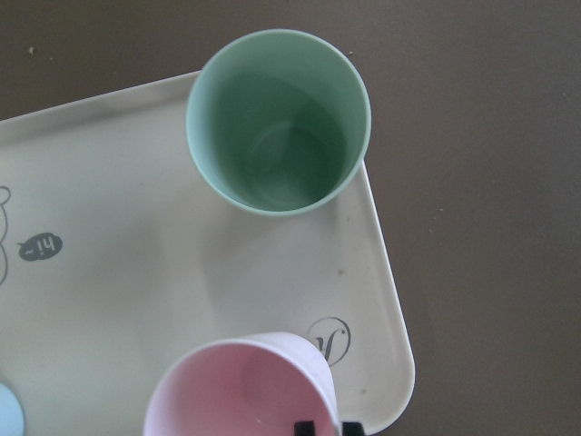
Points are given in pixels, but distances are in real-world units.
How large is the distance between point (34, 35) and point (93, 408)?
240mm

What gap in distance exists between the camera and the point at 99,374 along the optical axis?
0.817ft

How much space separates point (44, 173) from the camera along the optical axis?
264mm

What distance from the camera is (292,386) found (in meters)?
0.23

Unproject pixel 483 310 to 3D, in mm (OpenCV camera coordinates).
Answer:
(108, 53, 237)

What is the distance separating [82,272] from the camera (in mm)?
256

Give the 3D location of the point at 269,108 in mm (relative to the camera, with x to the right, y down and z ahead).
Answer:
(-12, -60, 233)

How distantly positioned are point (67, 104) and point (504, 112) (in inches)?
10.53

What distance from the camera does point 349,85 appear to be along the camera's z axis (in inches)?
7.02

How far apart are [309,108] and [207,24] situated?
96mm

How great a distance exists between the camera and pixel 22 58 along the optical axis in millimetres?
274

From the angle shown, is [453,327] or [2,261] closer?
[453,327]

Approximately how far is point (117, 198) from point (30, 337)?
99 millimetres

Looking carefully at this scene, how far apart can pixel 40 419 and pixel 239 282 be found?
0.473 feet

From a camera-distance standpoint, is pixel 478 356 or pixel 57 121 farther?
pixel 57 121

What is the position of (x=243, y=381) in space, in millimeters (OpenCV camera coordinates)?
(-27, 91, 234)

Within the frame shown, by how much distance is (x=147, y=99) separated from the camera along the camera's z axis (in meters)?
0.26

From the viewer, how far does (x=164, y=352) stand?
247mm

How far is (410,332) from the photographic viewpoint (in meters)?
0.24

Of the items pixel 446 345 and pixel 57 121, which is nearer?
pixel 446 345

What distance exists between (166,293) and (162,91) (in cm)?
12.4
